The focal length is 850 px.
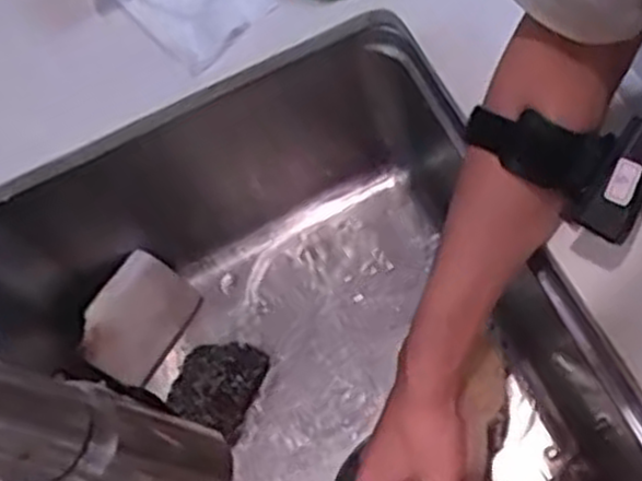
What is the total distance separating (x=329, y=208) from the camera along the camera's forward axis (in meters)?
0.801

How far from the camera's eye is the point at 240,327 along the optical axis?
0.783m

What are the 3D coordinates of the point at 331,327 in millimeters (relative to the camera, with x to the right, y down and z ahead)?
(11, 77, 767)

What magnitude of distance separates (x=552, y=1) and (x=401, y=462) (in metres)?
0.311

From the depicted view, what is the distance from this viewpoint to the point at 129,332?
748 millimetres

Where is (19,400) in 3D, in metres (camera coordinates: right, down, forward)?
(-0.075, 0.041, 0.233)

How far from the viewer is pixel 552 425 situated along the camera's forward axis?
2.291 ft

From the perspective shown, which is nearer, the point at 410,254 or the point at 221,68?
the point at 221,68

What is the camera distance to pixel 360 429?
73.2cm

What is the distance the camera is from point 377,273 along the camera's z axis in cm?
76.7

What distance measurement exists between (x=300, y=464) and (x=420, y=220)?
0.246 m

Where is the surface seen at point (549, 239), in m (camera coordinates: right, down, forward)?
(0.144, 0.000, 0.526)

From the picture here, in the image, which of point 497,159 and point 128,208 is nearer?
point 497,159

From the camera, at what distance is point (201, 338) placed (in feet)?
2.549

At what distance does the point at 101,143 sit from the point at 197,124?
0.068 meters

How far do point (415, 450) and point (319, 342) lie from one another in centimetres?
22.9

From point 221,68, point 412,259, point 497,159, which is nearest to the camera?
point 497,159

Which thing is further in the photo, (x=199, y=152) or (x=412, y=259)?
(x=412, y=259)

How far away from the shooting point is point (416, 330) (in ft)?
1.733

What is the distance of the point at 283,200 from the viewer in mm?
789

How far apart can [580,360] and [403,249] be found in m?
0.189

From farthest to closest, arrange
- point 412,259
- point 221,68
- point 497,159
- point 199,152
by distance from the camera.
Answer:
point 412,259 > point 199,152 > point 221,68 > point 497,159

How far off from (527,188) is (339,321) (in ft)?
1.015
